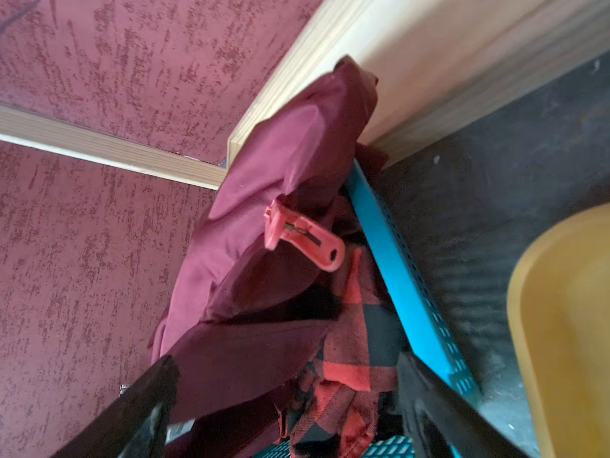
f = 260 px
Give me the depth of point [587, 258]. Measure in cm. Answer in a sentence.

The range from the camera to point [587, 258] is 15.5 centimetres.

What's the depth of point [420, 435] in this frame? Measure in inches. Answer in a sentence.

In camera coordinates, point [420, 435] has a depth of 3.3 inches.

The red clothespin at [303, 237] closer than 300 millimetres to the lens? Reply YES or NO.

YES.

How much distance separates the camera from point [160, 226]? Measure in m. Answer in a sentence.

Relative to the camera, point [160, 226] sits at a depth of 0.752 metres.

